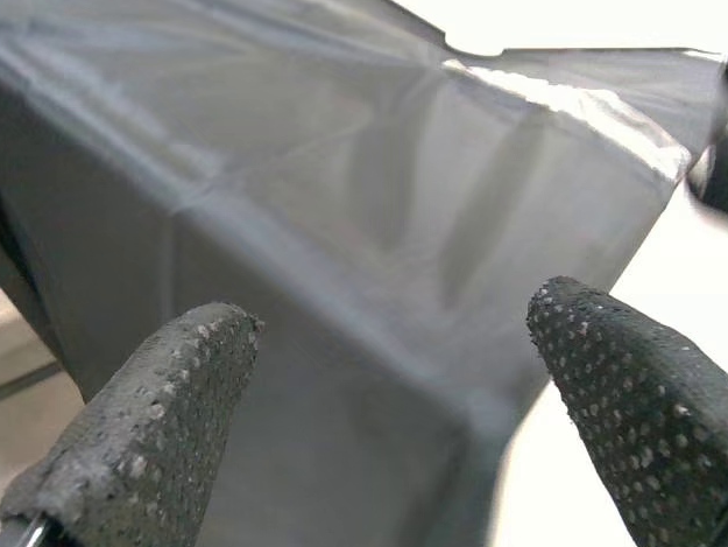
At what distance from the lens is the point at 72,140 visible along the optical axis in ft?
0.789

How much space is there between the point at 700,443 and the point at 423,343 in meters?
0.117

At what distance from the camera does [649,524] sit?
0.067m

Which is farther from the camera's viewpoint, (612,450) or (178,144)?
(178,144)

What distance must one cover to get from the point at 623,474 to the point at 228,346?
0.221ft

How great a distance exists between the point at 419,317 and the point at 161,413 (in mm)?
130

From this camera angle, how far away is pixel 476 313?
0.191 m

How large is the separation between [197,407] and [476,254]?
0.167 m

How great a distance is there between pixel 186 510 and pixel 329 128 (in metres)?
0.225

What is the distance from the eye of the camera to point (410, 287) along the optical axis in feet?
0.634

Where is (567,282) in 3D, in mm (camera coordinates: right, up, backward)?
(43, -2, -100)

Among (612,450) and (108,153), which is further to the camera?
(108,153)

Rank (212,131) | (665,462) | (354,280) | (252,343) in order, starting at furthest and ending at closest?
(212,131) → (354,280) → (252,343) → (665,462)

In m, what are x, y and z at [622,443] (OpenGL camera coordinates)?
(0.039, -0.026, -0.072)

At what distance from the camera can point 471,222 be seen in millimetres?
232

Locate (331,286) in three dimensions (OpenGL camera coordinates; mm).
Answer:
(-13, -5, -187)

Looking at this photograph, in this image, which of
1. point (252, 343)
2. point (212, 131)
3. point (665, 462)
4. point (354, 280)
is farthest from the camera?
point (212, 131)

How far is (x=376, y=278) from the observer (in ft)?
0.636

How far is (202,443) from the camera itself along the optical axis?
72 millimetres

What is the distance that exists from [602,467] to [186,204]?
0.190 m

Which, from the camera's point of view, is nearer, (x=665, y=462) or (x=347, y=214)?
(x=665, y=462)

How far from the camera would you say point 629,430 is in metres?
0.070

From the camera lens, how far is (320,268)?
0.632 ft
